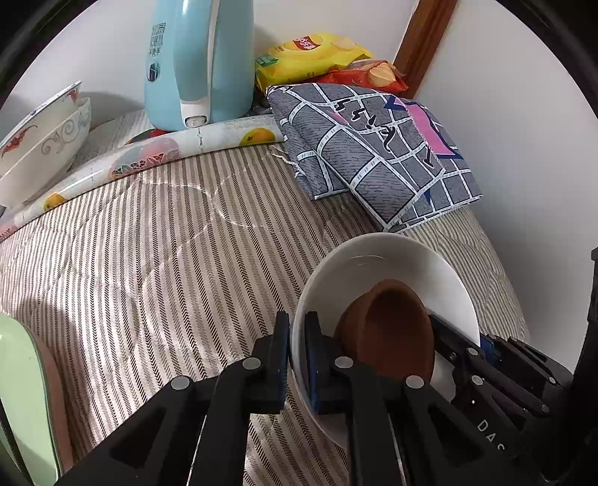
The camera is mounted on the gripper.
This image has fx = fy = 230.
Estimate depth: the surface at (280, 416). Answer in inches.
4.7 inches
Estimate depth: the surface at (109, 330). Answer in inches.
4.7 inches
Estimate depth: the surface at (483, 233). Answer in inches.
10.3 inches
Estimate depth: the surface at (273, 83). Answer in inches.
9.4 inches
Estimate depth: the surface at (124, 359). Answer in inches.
4.5 inches
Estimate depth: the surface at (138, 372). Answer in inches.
4.4 inches
